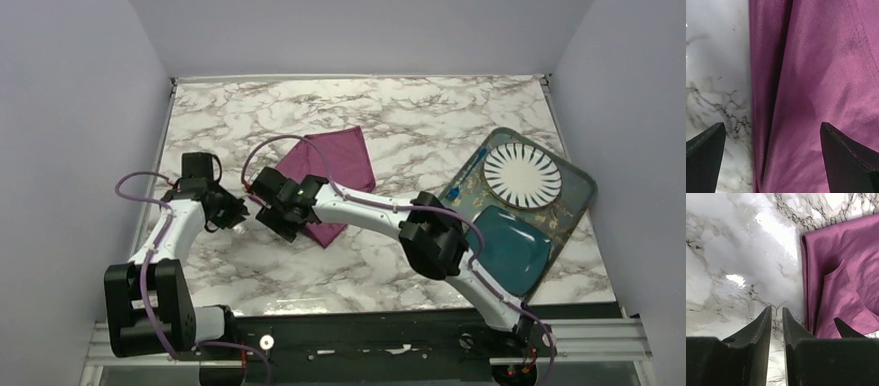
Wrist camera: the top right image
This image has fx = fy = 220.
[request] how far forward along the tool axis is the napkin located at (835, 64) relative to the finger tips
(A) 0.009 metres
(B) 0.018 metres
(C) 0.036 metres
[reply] C
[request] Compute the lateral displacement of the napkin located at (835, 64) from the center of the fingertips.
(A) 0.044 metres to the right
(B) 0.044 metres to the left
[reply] A
